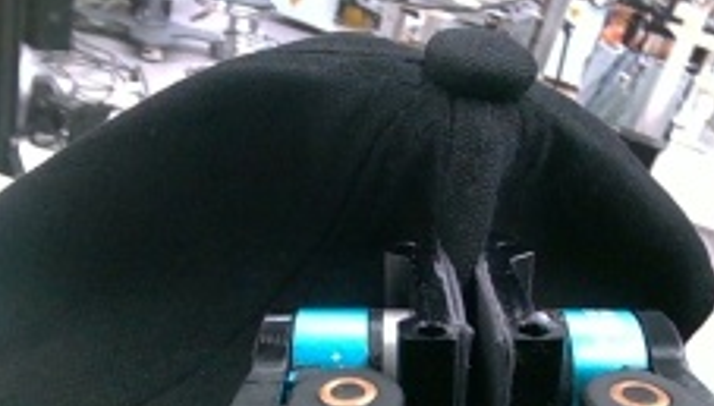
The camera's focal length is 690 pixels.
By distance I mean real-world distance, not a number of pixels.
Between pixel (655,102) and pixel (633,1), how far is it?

I get 57.9 centimeters.

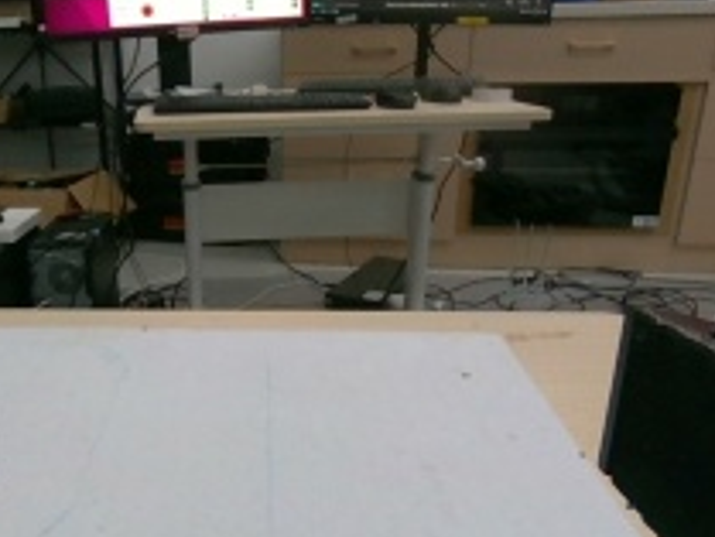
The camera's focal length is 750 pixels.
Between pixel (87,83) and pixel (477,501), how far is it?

I get 336.8 centimeters.

